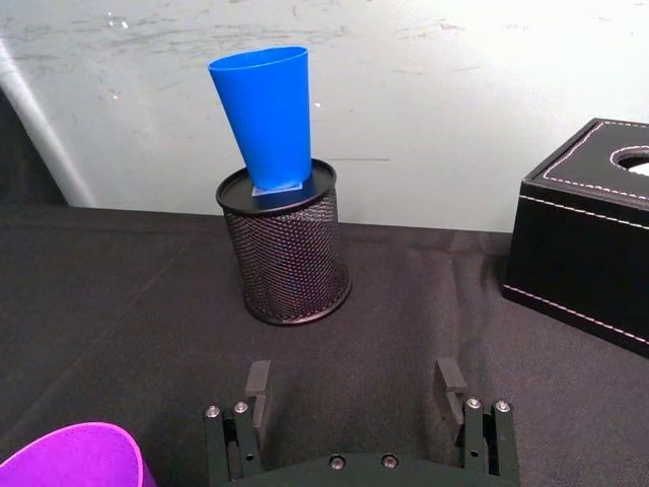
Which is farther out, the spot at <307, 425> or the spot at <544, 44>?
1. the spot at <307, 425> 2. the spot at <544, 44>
2

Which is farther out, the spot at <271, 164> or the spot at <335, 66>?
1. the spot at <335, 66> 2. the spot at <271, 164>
1

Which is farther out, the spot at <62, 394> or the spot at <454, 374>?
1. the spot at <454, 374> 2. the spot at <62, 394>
2

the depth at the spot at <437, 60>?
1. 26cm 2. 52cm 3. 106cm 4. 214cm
2

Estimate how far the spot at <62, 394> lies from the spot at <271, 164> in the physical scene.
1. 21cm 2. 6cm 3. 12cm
1

